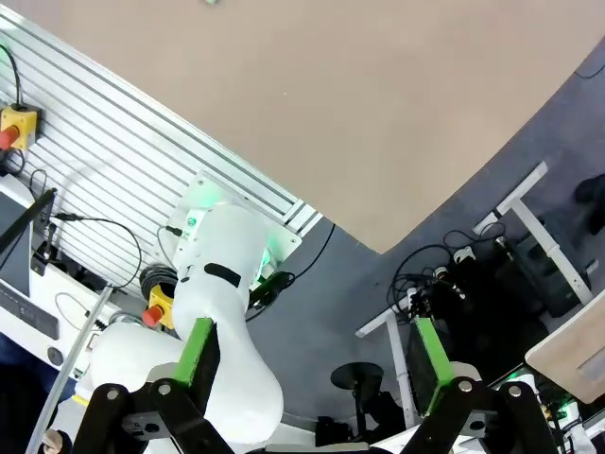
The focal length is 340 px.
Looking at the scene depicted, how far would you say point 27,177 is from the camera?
1.957 ft

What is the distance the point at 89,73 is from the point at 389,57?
1.653 feet

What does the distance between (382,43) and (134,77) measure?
1.019 feet

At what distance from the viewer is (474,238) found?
1632mm

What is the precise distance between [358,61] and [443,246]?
1.455 metres

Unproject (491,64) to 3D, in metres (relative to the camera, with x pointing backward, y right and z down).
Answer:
(-0.359, 0.241, -0.214)

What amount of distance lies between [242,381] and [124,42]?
1.458 feet

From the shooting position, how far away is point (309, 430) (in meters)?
2.573

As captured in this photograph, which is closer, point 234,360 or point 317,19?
point 317,19

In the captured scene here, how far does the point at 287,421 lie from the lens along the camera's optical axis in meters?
2.539

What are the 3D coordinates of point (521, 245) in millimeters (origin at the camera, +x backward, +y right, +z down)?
(-1486, 1095, 70)

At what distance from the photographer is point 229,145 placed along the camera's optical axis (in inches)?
16.98

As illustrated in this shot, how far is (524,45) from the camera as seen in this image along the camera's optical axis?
0.339m

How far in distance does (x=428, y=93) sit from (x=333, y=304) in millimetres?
1578

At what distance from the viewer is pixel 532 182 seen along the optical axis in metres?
1.431

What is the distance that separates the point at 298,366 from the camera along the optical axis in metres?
2.207

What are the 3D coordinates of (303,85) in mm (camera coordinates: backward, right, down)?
(-388, 1, -175)

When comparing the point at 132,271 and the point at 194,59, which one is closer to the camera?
the point at 194,59

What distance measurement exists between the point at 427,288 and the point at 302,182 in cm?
146.8

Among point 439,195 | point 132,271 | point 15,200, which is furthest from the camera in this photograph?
point 132,271

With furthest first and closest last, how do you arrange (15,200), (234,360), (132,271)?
(132,271) > (15,200) > (234,360)

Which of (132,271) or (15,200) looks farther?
(132,271)

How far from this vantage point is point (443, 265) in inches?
66.99
